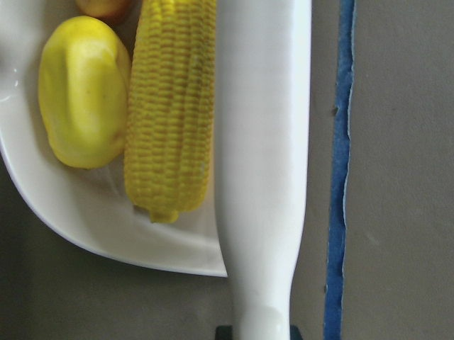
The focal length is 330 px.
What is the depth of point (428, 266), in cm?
19.0
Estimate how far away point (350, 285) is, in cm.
20.2
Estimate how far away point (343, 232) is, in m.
0.203
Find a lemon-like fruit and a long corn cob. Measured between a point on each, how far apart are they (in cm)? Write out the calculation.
Lemon-like fruit: pixel (86, 60), depth ≈ 18.5 cm
Long corn cob: pixel (169, 132), depth ≈ 17.8 cm
Gap in the image plane ≈ 6.4 cm
Depth gap = 18.5 - 17.8 = 0.7 cm
Distance = √(gap in the image plane² + depth gap²) = √(6.4² + 0.7²) = 6.4 cm
